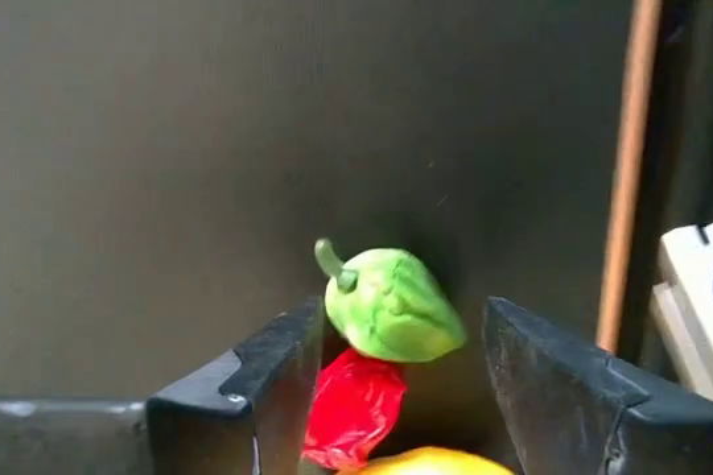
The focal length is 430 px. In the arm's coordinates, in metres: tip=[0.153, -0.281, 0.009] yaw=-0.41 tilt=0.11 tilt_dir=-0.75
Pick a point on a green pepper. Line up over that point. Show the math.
Green pepper: pixel (392, 314)
Going straight down, the gripper lands at: (390, 316)
Gap right in the image ≈ 0.001 m
Gap up in the image ≈ 0.001 m
Image right, in the arm's axes = (cos(yaw), sin(yaw)) = (cos(-0.41), sin(-0.41)) = (0.917, -0.399)
Image up, in the arm's axes = (-sin(yaw), cos(yaw)) = (0.399, 0.917)
Move = gap right × image right + gap up × image up = 0.001 × (0.917, -0.399) + 0.001 × (0.399, 0.917) = (0.001, 0.001) m
New position = tip + move = (0.153, -0.281) + (0.001, 0.001) = (0.154, -0.280) m
Distance to move = √(0.001² + 0.001²) = 0.001 m
Already lined up (within 0.02 m)? 0.001 < 0.02, so yes
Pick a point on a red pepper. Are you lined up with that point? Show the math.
Red pepper: pixel (361, 389)
Going straight down, the gripper lands at: (390, 316)
Gap right in the image ≈ -0.007 m
Gap up in the image ≈ -0.026 m
Image right, in the arm's axes = (cos(yaw), sin(yaw)) = (cos(-0.41), sin(-0.41)) = (0.917, -0.399)
Image up, in the arm's axes = (-sin(yaw), cos(yaw)) = (0.399, 0.917)
Move = gap right × image right + gap up × image up = -0.007 × (0.917, -0.399) + (-0.026) × (0.399, 0.917) = (-0.017, -0.021) m
New position = tip + move = (0.153, -0.281) + (-0.017, -0.021) = (0.136, -0.302) m
Distance to move = √((-0.017)² + (-0.021)²) = 0.027 m
Lined up (within 0.02 m)? 0.027 ≥ 0.02, so no
